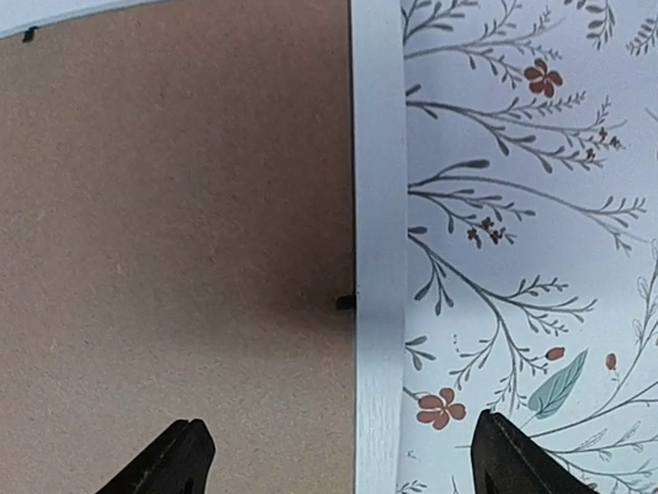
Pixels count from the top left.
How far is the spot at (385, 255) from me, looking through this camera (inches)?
roughly 5.4 in
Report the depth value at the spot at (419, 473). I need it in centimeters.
roughly 15.2 cm
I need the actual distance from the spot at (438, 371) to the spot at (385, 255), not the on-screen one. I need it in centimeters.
roughly 4.8 cm
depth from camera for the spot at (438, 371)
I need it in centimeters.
roughly 14.4 cm
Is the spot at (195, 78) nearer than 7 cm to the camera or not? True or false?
false
